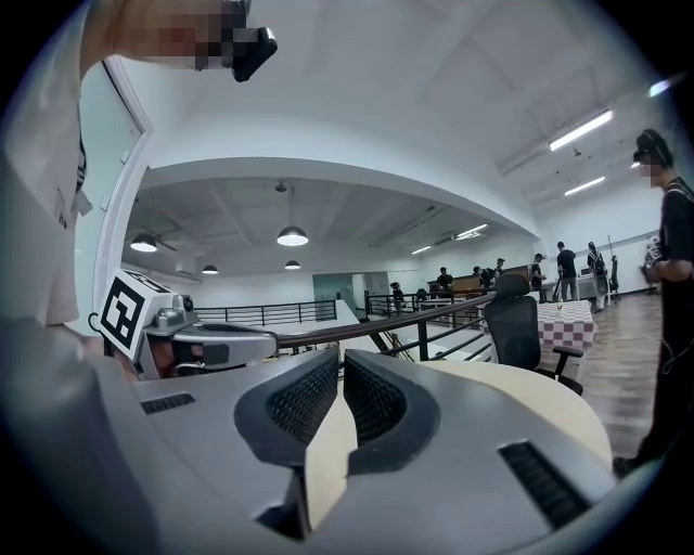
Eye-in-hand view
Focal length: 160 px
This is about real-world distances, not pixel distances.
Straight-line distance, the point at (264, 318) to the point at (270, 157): 609 cm.
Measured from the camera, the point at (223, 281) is 548 cm away.
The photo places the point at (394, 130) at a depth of 139 cm.
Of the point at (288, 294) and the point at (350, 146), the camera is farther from the point at (288, 294).
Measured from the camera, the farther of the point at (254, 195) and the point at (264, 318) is the point at (264, 318).
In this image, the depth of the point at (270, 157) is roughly 93 cm.
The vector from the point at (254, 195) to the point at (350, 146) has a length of 288 cm.
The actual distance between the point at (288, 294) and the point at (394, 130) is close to 597 cm.
